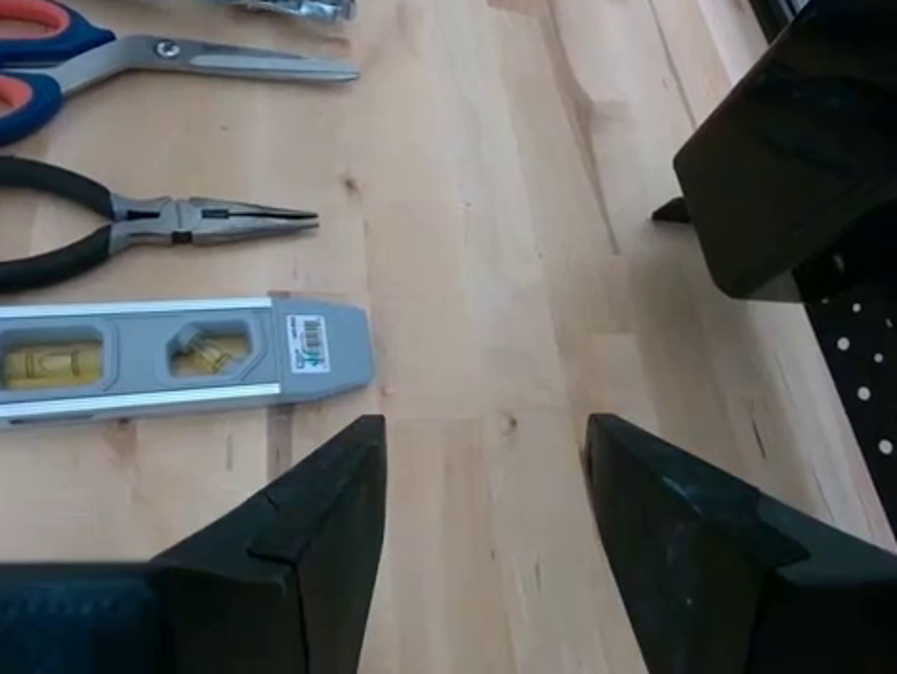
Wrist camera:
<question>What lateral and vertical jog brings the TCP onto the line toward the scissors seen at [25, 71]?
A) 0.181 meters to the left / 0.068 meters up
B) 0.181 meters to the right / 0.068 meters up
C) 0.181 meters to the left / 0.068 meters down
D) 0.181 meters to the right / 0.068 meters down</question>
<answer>A</answer>
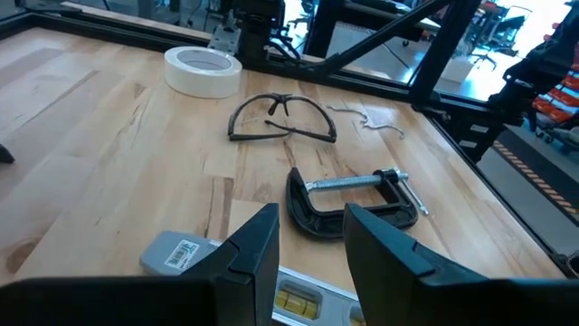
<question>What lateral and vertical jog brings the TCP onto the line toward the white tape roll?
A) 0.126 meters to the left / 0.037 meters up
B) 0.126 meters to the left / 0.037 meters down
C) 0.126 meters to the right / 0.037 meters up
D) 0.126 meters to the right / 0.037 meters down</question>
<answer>A</answer>
